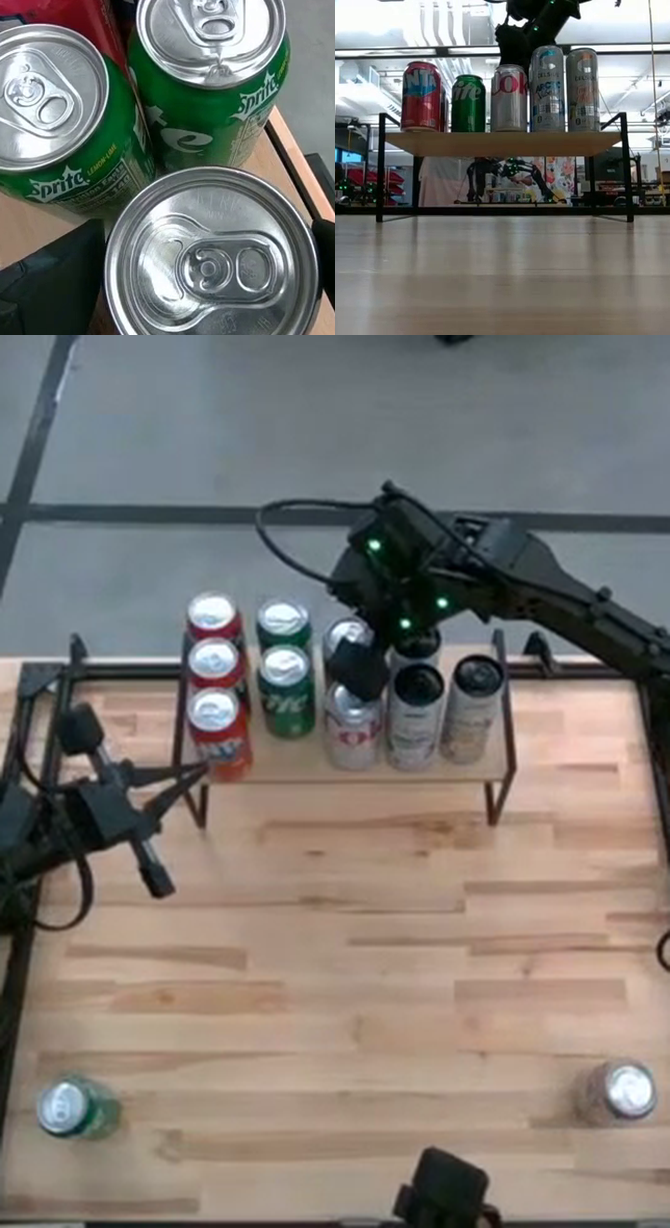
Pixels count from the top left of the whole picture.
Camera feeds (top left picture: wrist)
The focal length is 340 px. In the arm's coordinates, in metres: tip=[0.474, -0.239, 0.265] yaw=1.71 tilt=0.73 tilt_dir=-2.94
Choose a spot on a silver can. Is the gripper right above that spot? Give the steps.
Silver can: at (211, 267)
Spot straight below the gripper: (217, 237)
Offset right in the picture ≈ -0.003 m
Offset up in the picture ≈ -0.012 m
Picture right, in the arm's axes = (cos(yaw), sin(yaw)) = (cos(1.71), sin(1.71)) = (-0.139, 0.990)
Picture up, in the arm's axes = (-sin(yaw), cos(yaw)) = (-0.990, -0.139)
Move = offset right * picture right + offset up * picture up = -0.003 * (-0.139, 0.990) + (-0.012) * (-0.990, -0.139) = (0.012, -0.001) m
New position = tip + move = (0.474, -0.239) + (0.012, -0.001) = (0.486, -0.240) m
Distance to move = sqrt(0.012^2 + (-0.001)^2) = 0.012 m
Lined up (within 0.02 m)? 0.012 < 0.02, so yes
